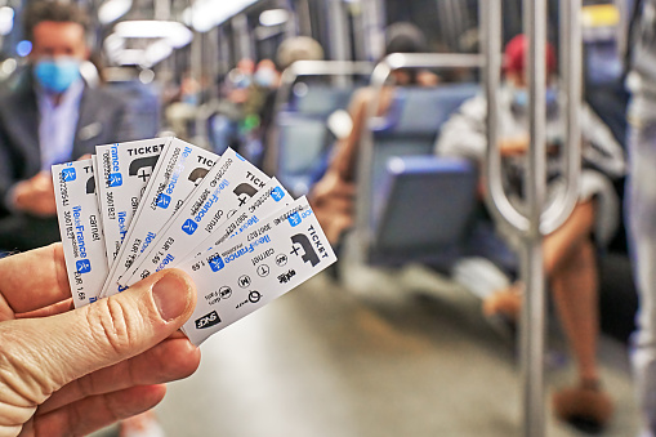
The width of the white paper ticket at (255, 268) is 1 inch.
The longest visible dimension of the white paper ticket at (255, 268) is 3 inches.
